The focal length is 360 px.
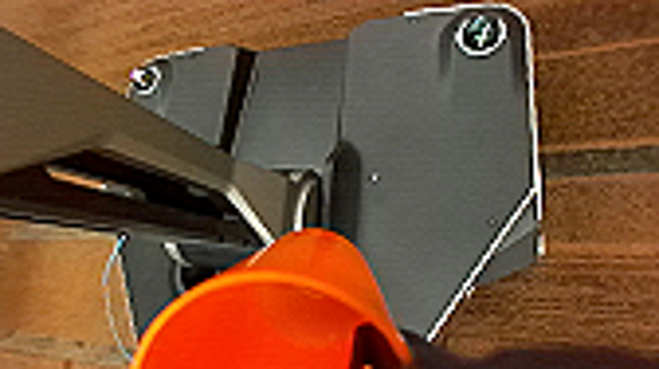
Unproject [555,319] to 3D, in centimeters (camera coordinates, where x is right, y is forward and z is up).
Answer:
(38.0, 59.4, -22.8)

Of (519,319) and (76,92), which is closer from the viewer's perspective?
(76,92)

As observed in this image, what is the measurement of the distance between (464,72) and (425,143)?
0.331ft

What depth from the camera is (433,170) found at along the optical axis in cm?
41.5

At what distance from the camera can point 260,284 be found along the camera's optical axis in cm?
13.9

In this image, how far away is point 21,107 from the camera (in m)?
0.17

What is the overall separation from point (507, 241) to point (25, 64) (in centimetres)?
41.7

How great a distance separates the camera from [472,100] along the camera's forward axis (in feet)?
1.39

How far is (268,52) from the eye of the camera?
1.960 ft

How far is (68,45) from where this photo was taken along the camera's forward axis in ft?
3.88

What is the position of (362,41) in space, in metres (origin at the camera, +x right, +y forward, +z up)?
(0.047, 0.489, 0.198)

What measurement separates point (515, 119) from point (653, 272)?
1.304 feet

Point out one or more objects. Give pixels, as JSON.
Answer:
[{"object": "orange bowl", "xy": [276, 304]}]

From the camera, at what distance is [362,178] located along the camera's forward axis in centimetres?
43.3

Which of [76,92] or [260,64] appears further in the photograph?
[260,64]

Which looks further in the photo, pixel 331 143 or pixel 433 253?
pixel 331 143

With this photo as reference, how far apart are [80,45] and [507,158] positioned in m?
1.34

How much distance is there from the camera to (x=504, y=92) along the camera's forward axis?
1.357 feet
